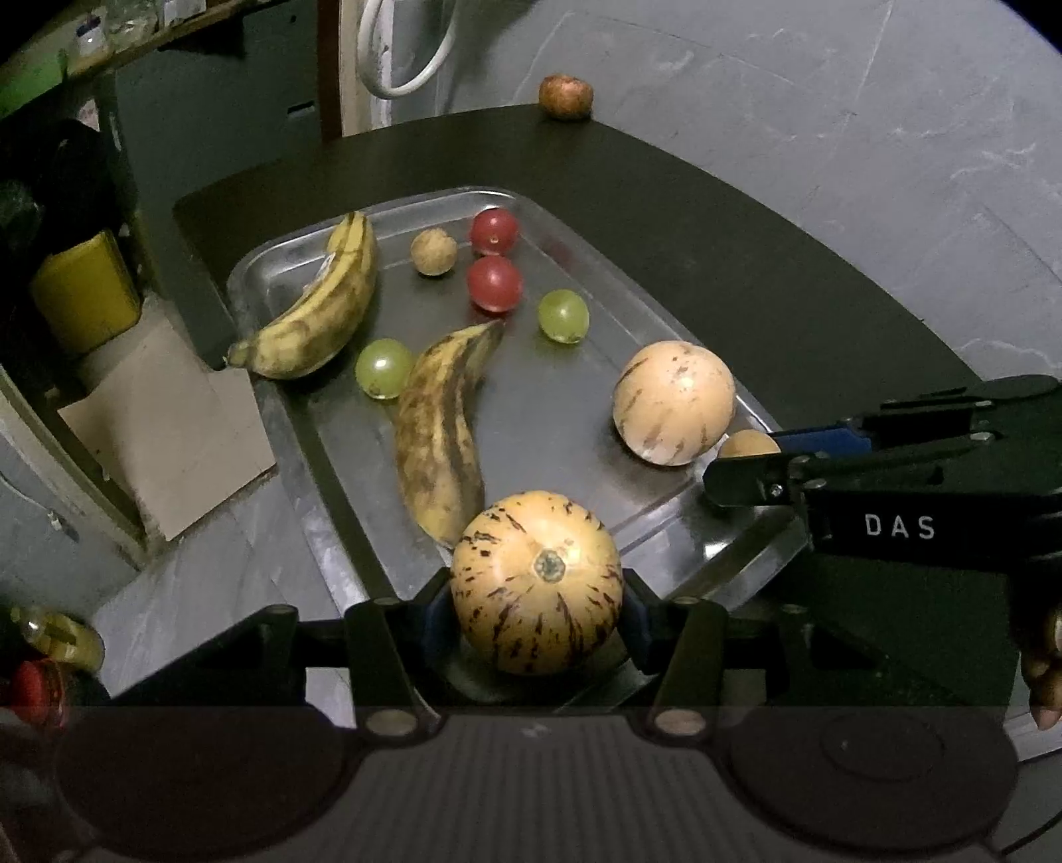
How far away from the viewer does the small tan fruit @ <433, 251> sit (centimeters)? Use a full sentence. In this image, the depth of the small tan fruit @ <433, 251> is roughly 25.2 centimetres.
Along the viewing direction, how far away is the spotted banana @ <442, 432> (centimeters)? Answer in a sentence. The camera's distance to the spotted banana @ <442, 432> comes out to 17.2 centimetres.
Which is more close to camera, the striped melon @ <536, 591> or the green grape @ <563, 316>? Use a full sentence. Comparing how far the striped melon @ <536, 591> and the green grape @ <563, 316> are from the camera, the nearer is the striped melon.
